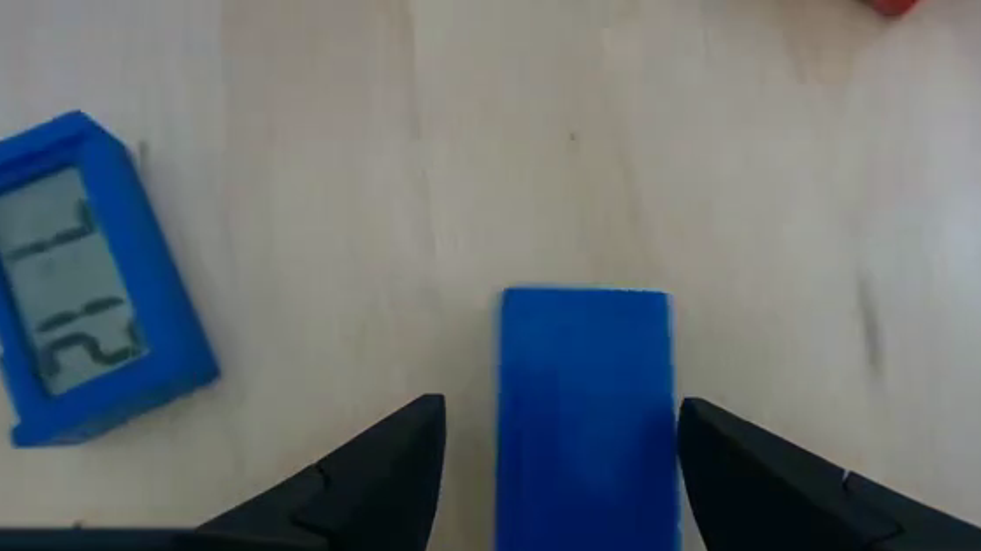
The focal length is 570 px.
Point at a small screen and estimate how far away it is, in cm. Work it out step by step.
Pixel: (76, 272)
Edges: (15, 299), (113, 261)
Size in pixels = sqrt((113 - 15)^2 + (299 - 261)^2) = 105 px
Real size ≈ 2.0 cm
Depth = focal length * real size / size in pixels = 570 * 2.0 / 105 = 10.9 cm
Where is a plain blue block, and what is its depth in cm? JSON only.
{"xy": [585, 446], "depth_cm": 10.5}
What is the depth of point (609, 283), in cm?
12.8
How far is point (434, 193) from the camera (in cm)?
13.1
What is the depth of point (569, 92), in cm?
13.7
